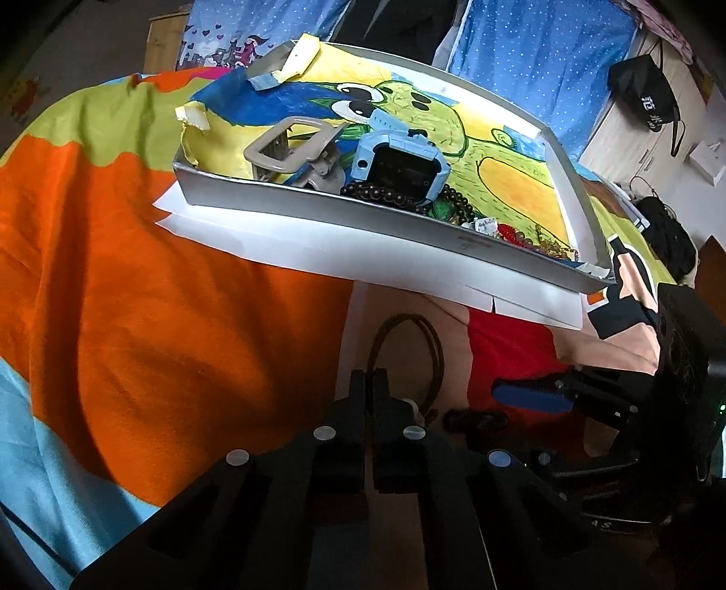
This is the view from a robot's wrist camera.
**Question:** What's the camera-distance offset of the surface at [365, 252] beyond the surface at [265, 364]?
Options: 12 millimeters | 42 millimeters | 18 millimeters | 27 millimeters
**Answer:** 42 millimeters

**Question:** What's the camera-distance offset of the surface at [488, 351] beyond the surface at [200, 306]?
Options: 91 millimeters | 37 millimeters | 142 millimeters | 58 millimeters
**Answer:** 58 millimeters

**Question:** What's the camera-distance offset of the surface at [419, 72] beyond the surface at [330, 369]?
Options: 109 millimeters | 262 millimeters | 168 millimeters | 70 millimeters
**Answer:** 109 millimeters

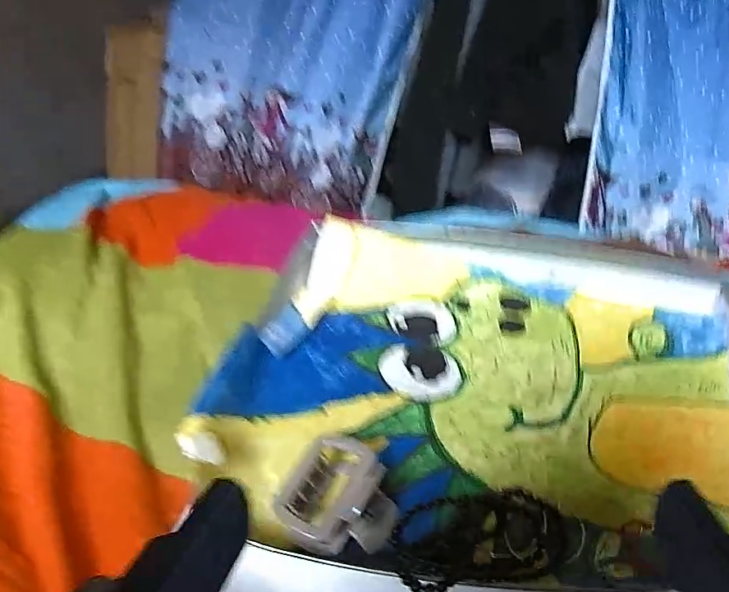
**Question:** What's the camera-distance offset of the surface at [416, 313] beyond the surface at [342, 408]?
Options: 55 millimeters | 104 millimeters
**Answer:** 55 millimeters

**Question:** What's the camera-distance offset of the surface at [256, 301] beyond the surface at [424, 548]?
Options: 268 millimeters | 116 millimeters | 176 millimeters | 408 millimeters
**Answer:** 176 millimeters

